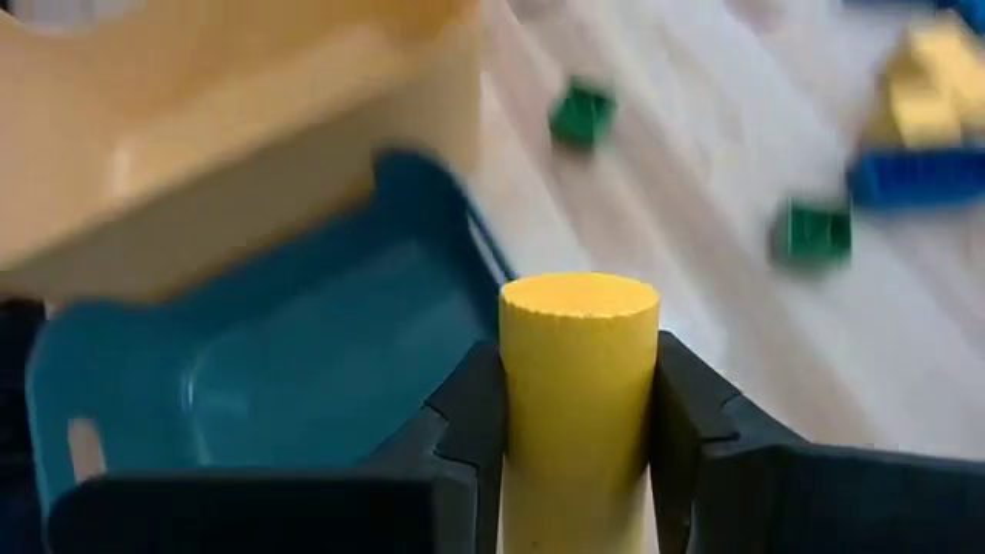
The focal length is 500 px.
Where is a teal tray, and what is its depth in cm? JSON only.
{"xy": [268, 371], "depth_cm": 28.0}
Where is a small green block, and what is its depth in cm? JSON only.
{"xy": [582, 110], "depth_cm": 30.5}
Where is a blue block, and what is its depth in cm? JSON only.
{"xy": [898, 177], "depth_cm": 26.7}
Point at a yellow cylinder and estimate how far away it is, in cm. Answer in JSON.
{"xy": [579, 317], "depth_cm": 7.8}
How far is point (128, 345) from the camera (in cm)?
24.7
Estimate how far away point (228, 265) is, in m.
0.25
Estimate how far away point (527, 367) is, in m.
0.08
